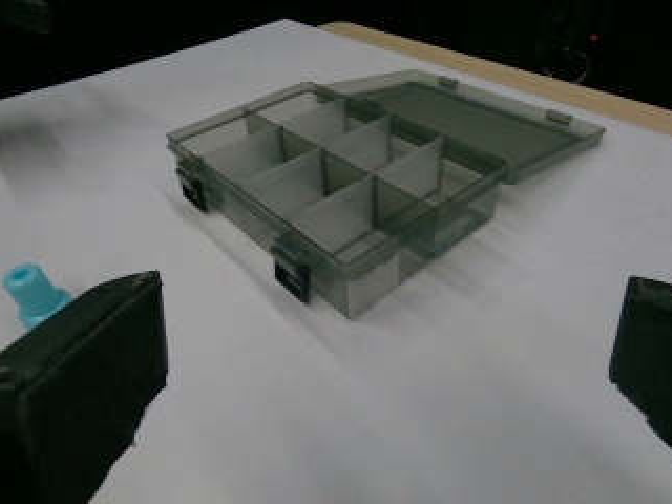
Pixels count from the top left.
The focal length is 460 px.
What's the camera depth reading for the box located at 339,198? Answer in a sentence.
Its depth is about 10.0 in.
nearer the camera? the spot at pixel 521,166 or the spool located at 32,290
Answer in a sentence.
The spool located at 32,290 sits closer.
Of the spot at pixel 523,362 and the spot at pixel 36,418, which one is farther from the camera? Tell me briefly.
The spot at pixel 523,362, I'd say.
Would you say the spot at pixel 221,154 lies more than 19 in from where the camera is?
no
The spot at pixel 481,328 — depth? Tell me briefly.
Somewhere near 9.0 in.
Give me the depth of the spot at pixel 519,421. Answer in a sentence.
The camera is 7.5 in from the spot at pixel 519,421.
